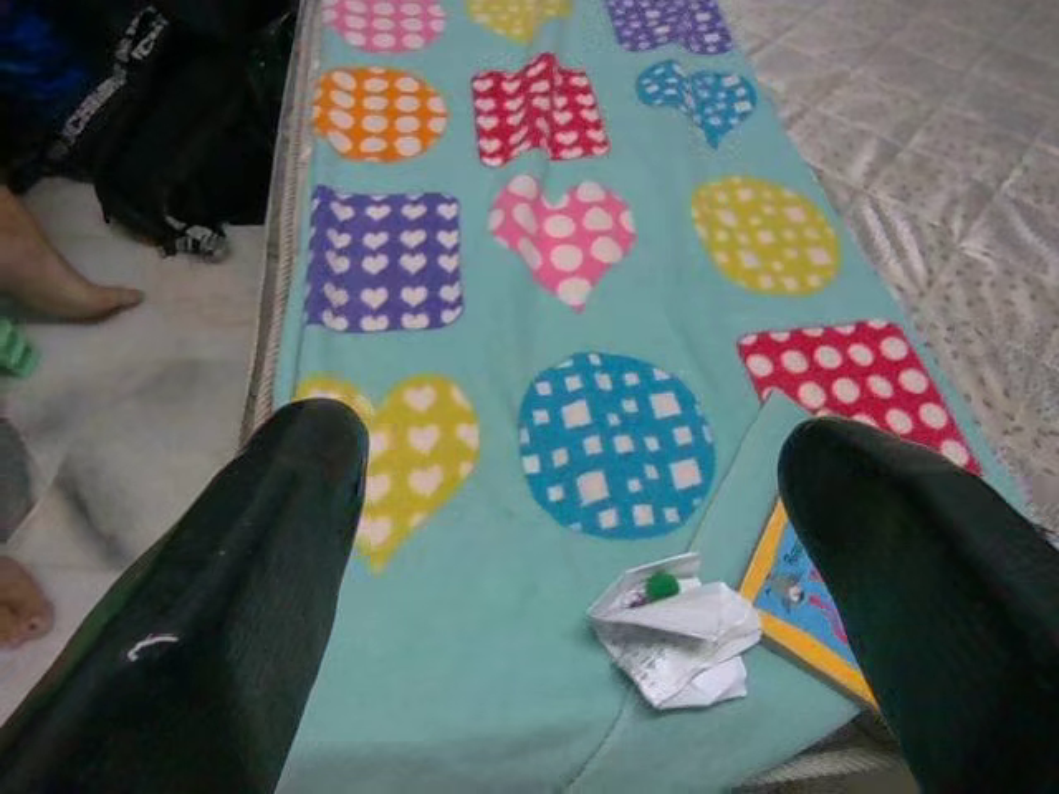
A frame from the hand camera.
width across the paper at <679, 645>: 8cm
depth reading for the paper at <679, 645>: 34cm
